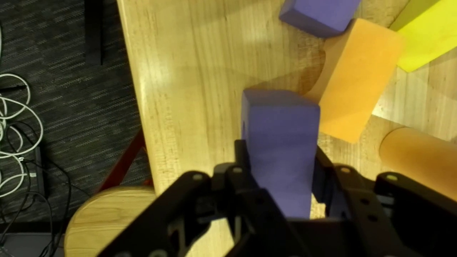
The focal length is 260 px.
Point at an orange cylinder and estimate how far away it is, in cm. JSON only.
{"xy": [419, 155], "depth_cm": 19.2}
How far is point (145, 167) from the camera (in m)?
1.20
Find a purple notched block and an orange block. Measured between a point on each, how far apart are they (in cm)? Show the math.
Purple notched block: at (280, 115), depth: about 13.7 cm
Orange block: at (362, 52), depth: about 17.1 cm
Difference across the image: about 7.4 cm
Depth difference = 17.1 - 13.7 = 3.4 cm
Total distance = sqrt(difference across the image^2 + depth difference^2) = sqrt(7.4^2 + 3.4^2) = 8.1 cm
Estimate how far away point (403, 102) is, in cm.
22.4
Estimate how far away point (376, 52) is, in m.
0.17
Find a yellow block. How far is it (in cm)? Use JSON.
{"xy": [426, 22], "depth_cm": 17.7}
